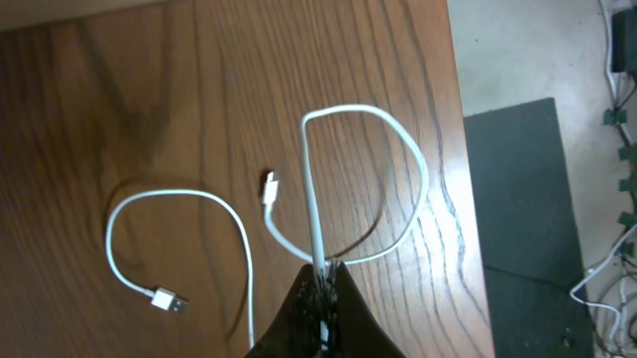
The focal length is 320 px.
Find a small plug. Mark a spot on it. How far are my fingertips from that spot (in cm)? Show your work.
Where the fingertips would meet: at (314, 295), depth: about 9.5 cm
Small plug: at (166, 301), depth: about 25.5 cm
Forward = object depth - fingertip depth = 25.5 - 9.5 = 16.0 cm
Right of the fingertips: about -11.8 cm
Down from the fingertips: about 6.4 cm
Distance = sqrt(forward^2 + right^2 + down^2) = sqrt(16.0^2 + (-11.8)^2 + 6.4^2) = 20.9 cm
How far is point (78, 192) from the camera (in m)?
0.241
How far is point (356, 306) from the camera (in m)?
0.068
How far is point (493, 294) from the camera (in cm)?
117.9
